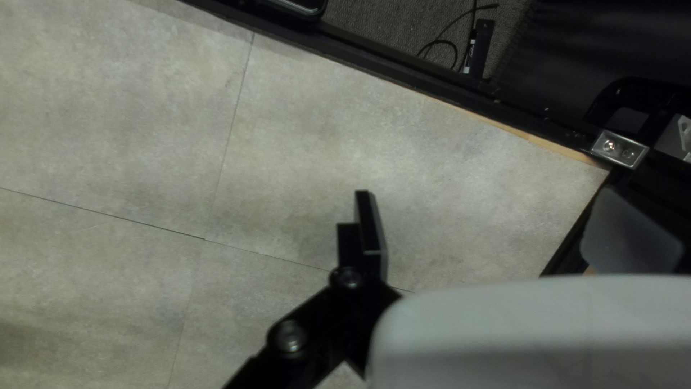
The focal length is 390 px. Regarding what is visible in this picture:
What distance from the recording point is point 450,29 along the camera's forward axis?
3.559ft

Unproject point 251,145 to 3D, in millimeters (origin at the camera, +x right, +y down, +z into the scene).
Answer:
(-69, -38, 289)

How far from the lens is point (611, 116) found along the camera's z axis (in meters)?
0.412

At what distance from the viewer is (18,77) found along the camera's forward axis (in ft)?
0.848

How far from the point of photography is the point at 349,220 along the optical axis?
32.2 centimetres

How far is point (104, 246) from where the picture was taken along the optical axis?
0.317 metres

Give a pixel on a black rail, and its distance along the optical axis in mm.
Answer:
(403,81), 276 mm

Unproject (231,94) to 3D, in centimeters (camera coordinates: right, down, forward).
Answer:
(-7.8, -7.2, 27.2)

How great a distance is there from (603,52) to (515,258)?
61.0 cm

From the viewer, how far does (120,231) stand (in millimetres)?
312

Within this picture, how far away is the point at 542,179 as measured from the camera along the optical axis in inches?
12.52

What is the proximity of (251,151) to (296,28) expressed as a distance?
92mm

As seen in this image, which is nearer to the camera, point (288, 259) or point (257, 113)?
point (257, 113)

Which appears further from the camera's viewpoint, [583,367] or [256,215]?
[256,215]

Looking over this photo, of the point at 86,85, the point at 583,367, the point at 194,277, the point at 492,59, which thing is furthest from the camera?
the point at 492,59

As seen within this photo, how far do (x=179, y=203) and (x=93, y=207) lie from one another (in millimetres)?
66

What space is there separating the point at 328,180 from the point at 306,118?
52 mm

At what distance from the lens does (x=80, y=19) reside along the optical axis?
0.246 meters
